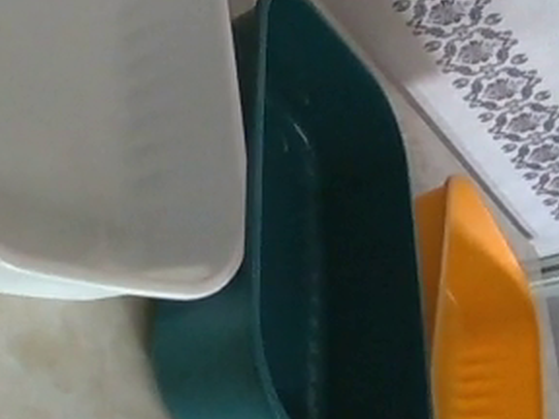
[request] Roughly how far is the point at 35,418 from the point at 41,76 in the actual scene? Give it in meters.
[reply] I get 0.14 m.
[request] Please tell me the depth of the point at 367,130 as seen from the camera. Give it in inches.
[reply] About 19 in from the camera.
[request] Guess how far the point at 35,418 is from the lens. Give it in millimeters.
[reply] I'd estimate 279 mm.
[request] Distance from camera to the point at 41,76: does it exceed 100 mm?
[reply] Yes
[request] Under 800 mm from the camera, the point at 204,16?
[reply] Yes
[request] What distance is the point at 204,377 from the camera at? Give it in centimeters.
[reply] Maybe 31 cm.
